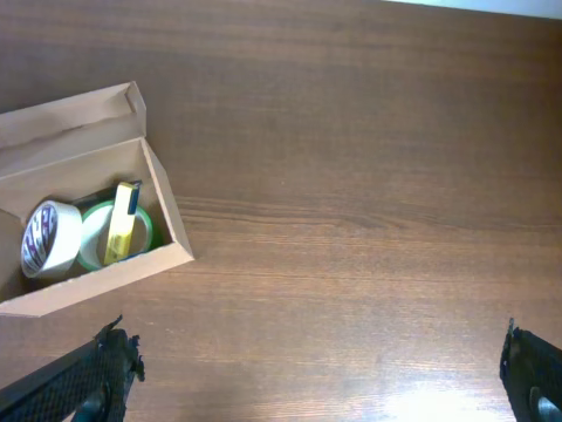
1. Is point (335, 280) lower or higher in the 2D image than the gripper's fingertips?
higher
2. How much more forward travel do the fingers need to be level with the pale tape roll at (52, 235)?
about 300 millimetres
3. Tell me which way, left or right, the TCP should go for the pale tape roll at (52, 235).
left
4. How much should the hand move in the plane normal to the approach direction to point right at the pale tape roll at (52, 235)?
304 millimetres to the left, 130 millimetres down
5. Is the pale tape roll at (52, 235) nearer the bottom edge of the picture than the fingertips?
no
